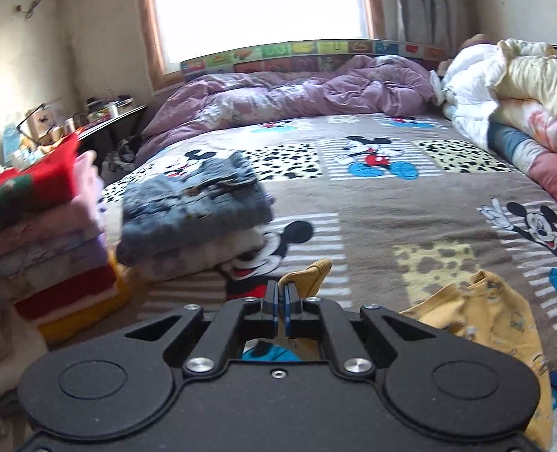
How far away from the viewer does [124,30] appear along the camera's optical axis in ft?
4.06

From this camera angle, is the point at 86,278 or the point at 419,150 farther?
the point at 419,150

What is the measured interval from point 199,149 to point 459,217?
90.8 cm

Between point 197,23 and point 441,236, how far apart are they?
1796 mm

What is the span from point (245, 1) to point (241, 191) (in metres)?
1.60

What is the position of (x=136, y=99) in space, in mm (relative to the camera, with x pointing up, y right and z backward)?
(883, -997, -1523)

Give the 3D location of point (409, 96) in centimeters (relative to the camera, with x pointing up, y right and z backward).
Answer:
(63.3, 63.7, -107.6)

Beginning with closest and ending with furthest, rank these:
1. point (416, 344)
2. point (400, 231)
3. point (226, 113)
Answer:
point (416, 344)
point (400, 231)
point (226, 113)

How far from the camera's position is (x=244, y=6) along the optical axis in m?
1.24

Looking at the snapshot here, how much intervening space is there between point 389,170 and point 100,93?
200.5 cm

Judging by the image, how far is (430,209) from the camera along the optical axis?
0.46 metres

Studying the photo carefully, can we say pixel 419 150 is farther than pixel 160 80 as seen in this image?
No

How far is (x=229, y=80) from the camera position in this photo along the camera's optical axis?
1.33 meters

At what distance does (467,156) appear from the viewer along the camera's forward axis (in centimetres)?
65.6

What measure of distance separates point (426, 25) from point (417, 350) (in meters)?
1.89

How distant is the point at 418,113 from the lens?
1108 millimetres

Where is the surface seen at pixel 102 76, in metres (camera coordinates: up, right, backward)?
(1.094, -1.294, -1.406)

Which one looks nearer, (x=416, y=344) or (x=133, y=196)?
(x=416, y=344)

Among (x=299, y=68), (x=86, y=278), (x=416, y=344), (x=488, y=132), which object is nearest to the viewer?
(x=416, y=344)

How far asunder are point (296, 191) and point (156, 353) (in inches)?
21.27

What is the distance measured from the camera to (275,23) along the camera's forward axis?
1.31 meters

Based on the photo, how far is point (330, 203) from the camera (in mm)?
525

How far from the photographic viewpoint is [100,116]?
50.79 inches
